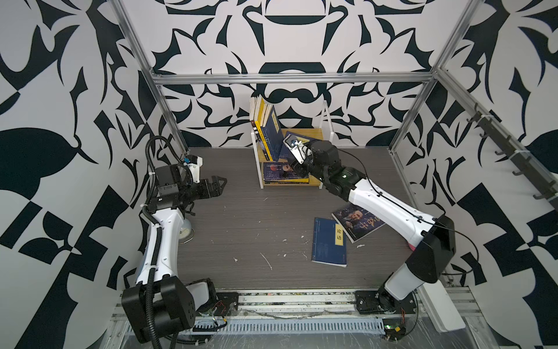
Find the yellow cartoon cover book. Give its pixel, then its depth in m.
(262, 133), 0.793 m
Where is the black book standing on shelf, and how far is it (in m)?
(255, 128), 0.772 m
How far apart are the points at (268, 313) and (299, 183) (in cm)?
52.9
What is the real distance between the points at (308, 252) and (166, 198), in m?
0.570
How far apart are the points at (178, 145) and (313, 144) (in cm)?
91.2
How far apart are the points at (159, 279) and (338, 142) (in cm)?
107.9
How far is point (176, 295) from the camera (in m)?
0.395
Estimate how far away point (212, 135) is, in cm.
122.8
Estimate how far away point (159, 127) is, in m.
1.044
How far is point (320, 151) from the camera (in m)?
0.580
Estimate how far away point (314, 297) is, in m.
0.770
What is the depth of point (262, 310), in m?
0.742
